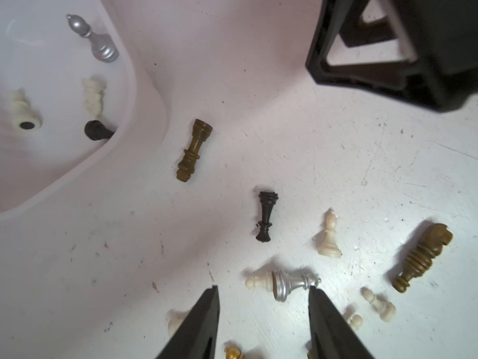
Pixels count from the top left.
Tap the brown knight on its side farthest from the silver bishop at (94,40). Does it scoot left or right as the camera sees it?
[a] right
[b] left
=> b
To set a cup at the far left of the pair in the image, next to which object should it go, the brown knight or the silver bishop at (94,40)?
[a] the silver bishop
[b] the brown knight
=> a
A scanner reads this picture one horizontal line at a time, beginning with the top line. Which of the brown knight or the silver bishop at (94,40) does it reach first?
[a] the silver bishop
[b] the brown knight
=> a
